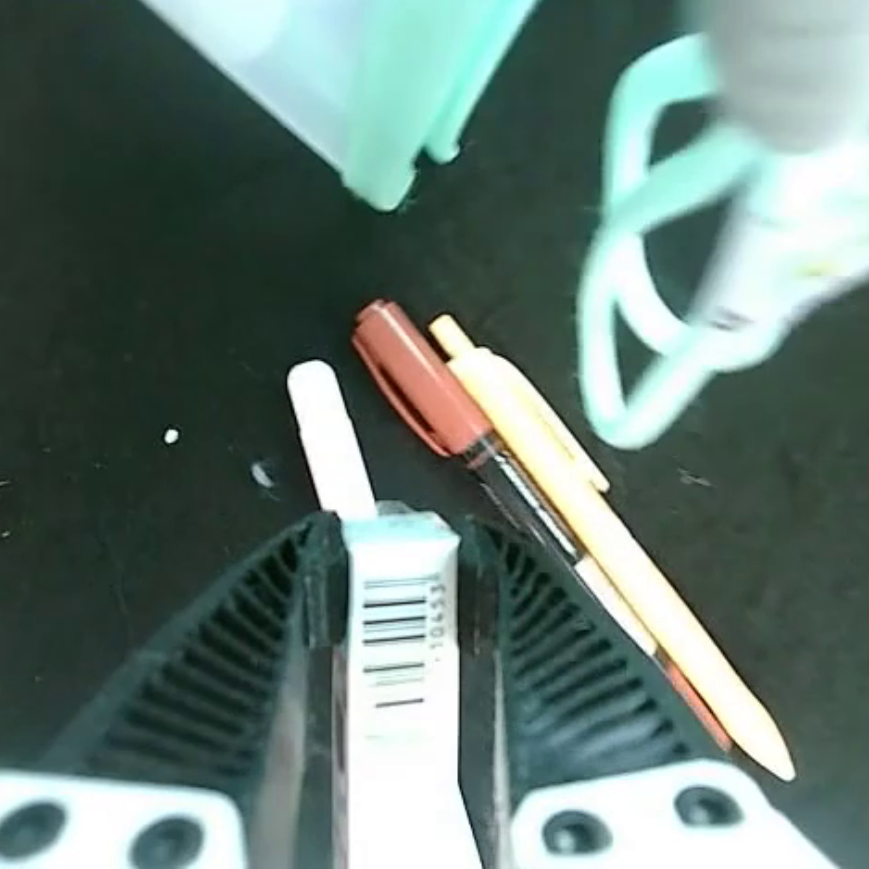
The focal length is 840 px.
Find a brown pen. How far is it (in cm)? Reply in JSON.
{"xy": [419, 377], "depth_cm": 21.2}
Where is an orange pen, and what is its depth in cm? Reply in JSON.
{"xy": [623, 553], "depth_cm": 21.5}
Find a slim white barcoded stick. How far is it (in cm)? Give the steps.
Position in the image: (334, 443)
Edge pixels: (302, 449), (356, 434)
Size in the image = √((356 - 302)² + (449 - 434)²) = 56 px
Actual size ≈ 1.4 cm
Depth = focal length · actual size / size in the image = 840 · 1.4 / 56 = 21.0 cm
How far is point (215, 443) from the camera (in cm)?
22.9
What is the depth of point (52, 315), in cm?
22.7
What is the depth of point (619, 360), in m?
0.245
